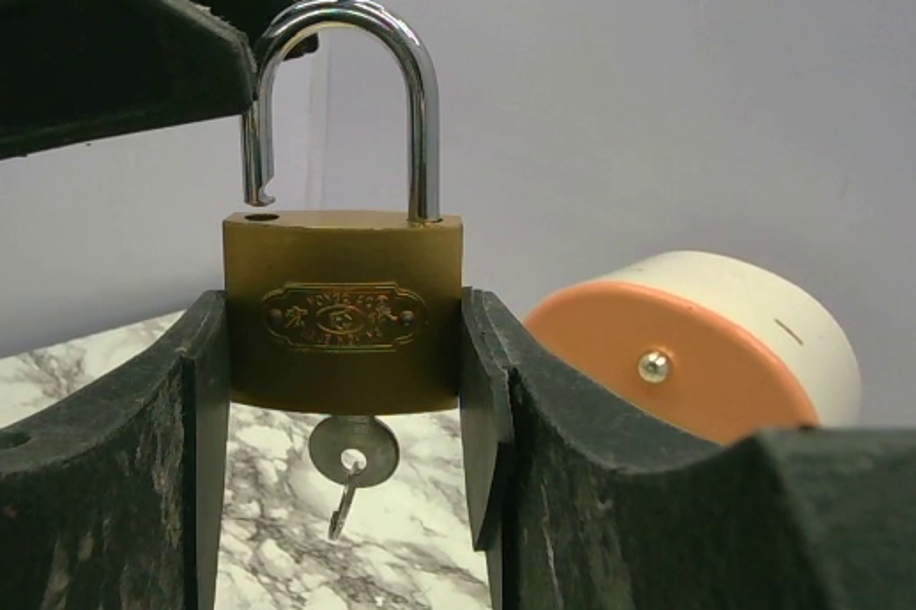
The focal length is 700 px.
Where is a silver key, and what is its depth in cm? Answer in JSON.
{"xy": [335, 435], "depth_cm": 14.5}
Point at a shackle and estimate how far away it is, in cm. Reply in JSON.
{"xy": [328, 11], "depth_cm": 13.0}
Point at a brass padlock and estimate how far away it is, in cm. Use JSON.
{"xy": [342, 297], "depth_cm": 13.0}
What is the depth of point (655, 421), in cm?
7.9
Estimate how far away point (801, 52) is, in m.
0.577
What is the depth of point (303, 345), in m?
0.131
